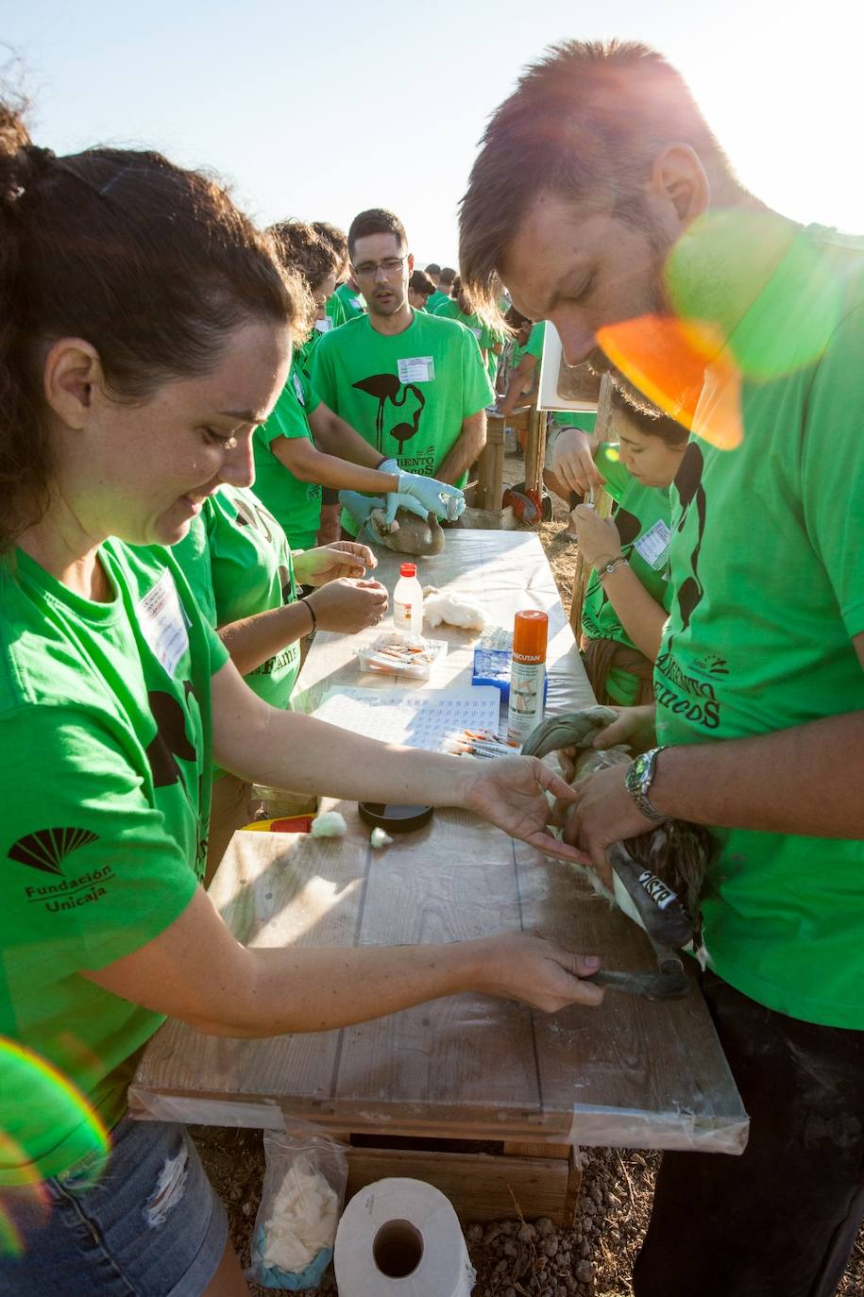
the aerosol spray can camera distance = 49.1 inches
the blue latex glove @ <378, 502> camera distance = 88.8 inches
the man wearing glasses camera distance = 93.0 inches
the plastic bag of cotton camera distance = 43.6 inches
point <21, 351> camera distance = 26.6 inches
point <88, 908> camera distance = 25.9 inches
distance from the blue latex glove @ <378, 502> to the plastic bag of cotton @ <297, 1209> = 60.8 inches
